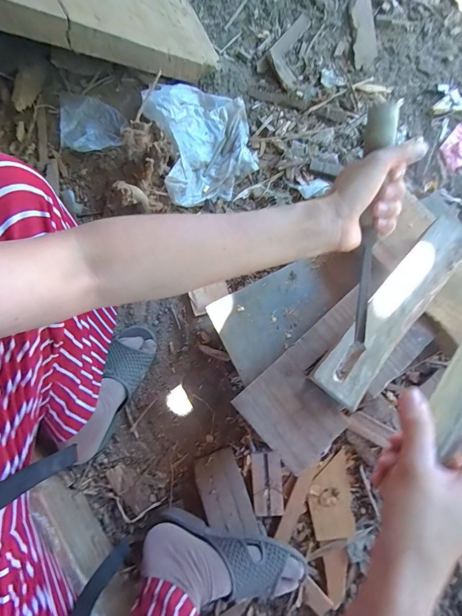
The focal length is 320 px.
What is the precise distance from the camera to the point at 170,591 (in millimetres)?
413

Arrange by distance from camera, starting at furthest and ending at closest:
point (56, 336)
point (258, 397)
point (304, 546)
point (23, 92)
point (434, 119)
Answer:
point (434, 119), point (23, 92), point (304, 546), point (258, 397), point (56, 336)

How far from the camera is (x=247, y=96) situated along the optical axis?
28.66 inches

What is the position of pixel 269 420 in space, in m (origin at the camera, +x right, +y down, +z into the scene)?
(0.052, 0.152, 0.436)

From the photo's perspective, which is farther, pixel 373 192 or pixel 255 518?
pixel 255 518

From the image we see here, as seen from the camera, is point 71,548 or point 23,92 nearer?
point 71,548

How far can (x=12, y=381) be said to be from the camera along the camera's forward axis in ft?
1.12

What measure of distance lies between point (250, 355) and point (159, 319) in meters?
0.23

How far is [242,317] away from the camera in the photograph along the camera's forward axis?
0.51 m

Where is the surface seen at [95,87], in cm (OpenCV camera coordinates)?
(-29.2, -47.6, 69.7)

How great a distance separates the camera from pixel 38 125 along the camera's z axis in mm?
682

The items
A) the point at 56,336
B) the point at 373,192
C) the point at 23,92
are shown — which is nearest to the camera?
the point at 373,192

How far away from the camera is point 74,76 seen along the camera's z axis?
695 millimetres

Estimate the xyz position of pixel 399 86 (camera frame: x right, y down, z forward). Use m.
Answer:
(0.394, -0.517, 0.754)

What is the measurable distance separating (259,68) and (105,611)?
104.2 centimetres

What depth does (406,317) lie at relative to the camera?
1.349 ft

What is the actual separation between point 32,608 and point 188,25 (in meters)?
0.99

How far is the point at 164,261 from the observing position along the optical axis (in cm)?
26.5

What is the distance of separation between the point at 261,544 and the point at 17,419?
386 mm

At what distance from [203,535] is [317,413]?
26.8 centimetres

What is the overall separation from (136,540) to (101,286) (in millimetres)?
517

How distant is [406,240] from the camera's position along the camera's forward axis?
1.575ft

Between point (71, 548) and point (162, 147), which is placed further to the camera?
point (162, 147)
